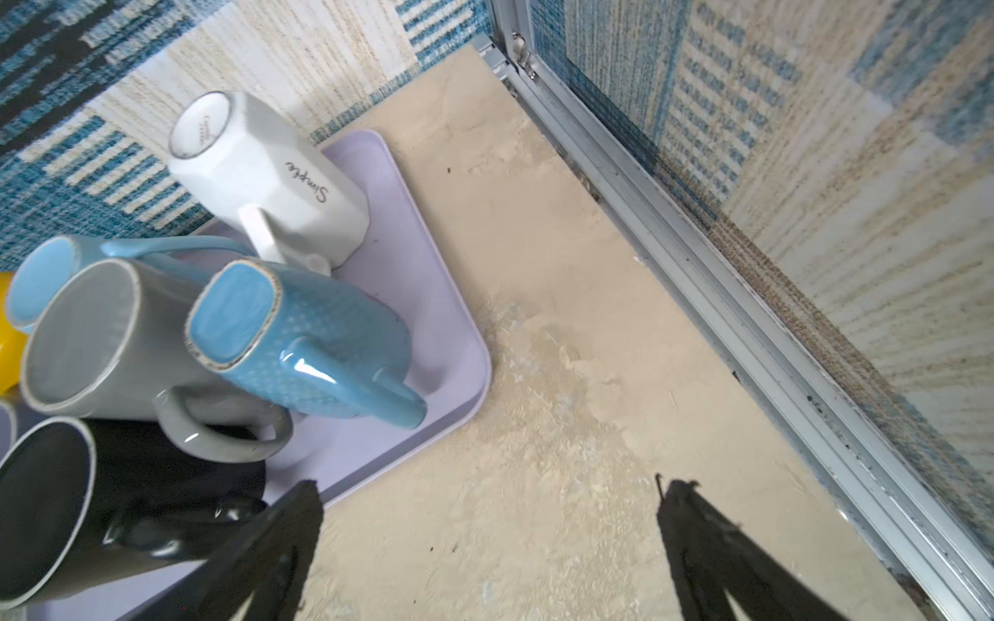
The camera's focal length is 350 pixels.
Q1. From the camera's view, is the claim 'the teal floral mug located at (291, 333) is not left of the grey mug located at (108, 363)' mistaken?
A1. no

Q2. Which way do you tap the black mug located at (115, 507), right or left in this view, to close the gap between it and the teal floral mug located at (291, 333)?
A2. right

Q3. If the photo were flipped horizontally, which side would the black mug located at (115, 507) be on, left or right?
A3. right

